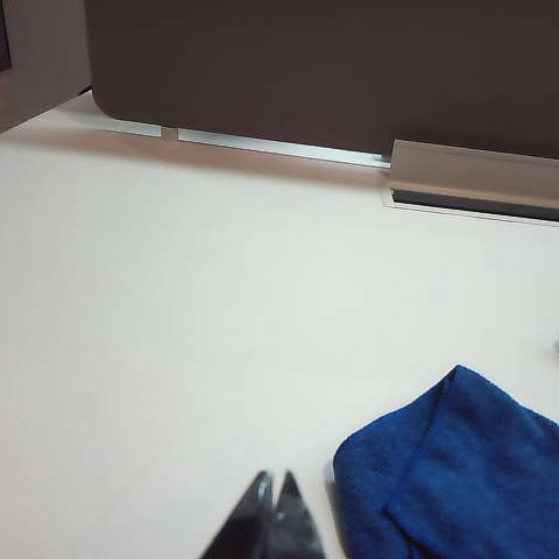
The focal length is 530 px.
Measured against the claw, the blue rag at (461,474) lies right.
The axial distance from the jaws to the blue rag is 135 millimetres.
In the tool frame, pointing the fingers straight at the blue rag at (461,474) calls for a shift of 80 millimetres to the right and 150 millimetres down.
